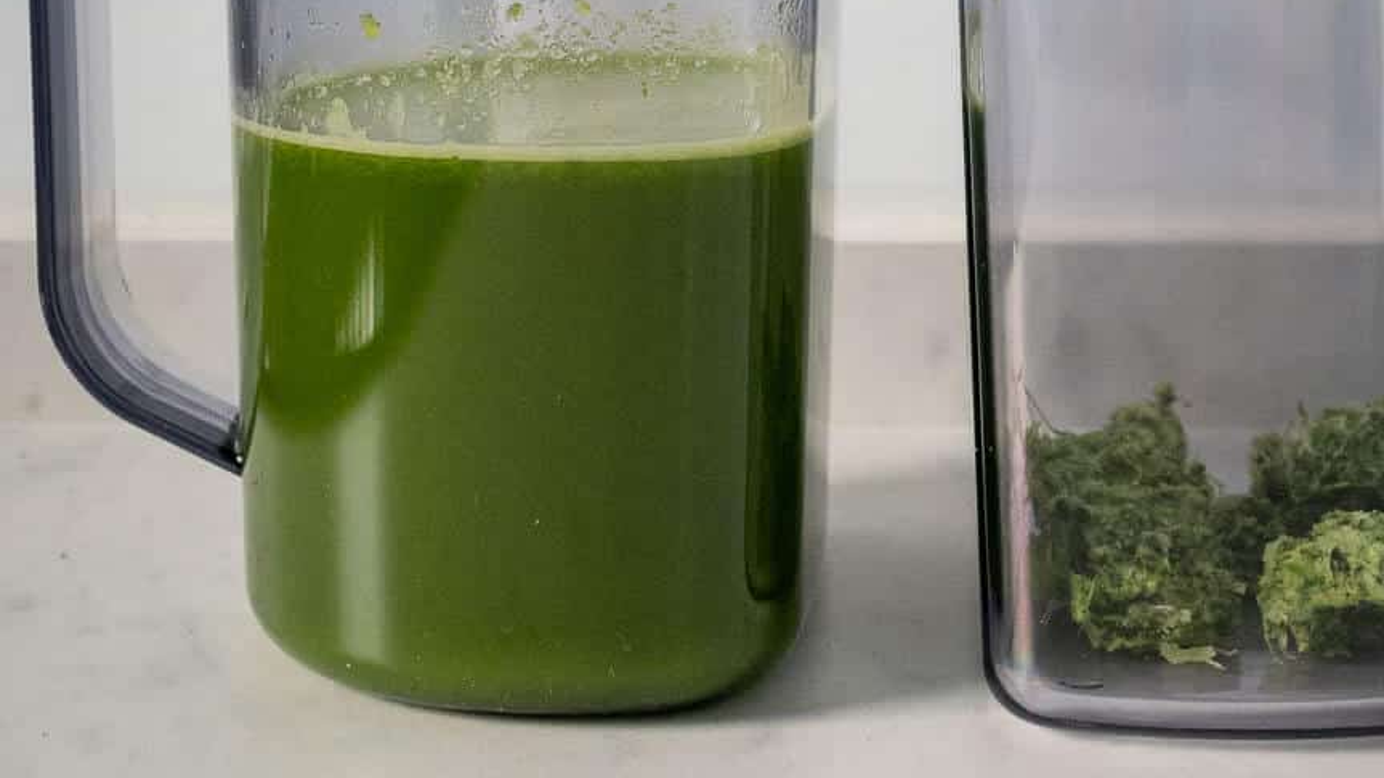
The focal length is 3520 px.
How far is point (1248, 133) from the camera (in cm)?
58.0
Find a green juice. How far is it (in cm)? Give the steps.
Position in the image: (526, 376)
Edges: (522, 709), (538, 56)
Size in the image = sqrt((538 - 522)^2 + (709 - 56)^2) = 653 px
Actual size: about 10.8 cm
Distance = focal length * actual size / size in the image = 3520 * 10.8 / 653 = 58.2 cm
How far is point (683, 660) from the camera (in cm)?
59.0
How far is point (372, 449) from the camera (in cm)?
58.5
